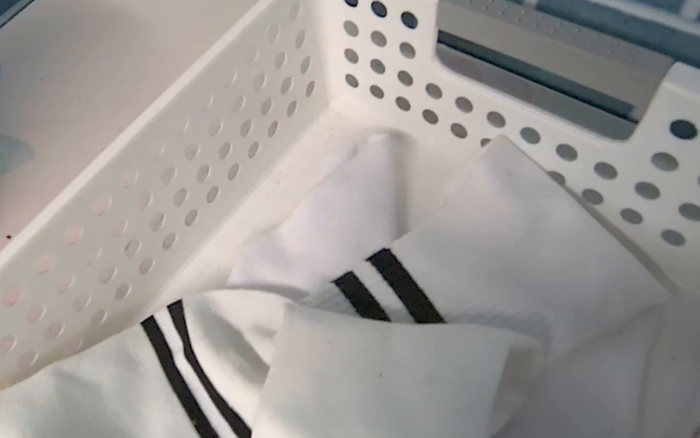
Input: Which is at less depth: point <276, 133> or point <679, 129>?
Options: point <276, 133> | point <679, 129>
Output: point <679, 129>
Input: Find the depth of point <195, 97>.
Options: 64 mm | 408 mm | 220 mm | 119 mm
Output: 220 mm
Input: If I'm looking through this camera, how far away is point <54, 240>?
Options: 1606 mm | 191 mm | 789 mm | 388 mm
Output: 191 mm
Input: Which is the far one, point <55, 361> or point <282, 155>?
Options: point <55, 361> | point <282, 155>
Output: point <282, 155>
